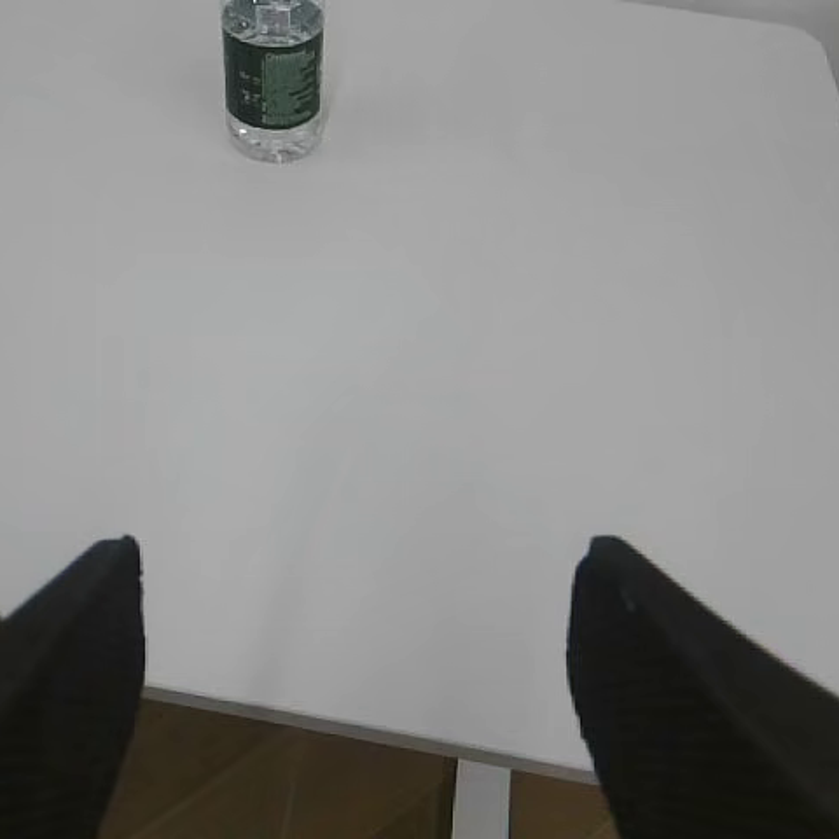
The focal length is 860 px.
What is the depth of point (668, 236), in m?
0.518
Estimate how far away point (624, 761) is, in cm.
10.1
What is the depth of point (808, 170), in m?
0.569
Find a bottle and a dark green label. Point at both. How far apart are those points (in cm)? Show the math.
Bottle: at (271, 35), depth ≈ 47.5 cm
Dark green label: at (271, 79), depth ≈ 49.1 cm
Gap in the image plane ≈ 1.8 cm
Depth gap = 49.1 - 47.5 = 1.6 cm
Total distance = √(gap in the image plane² + depth gap²) = √(1.8² + 1.6²) = 2.4 cm
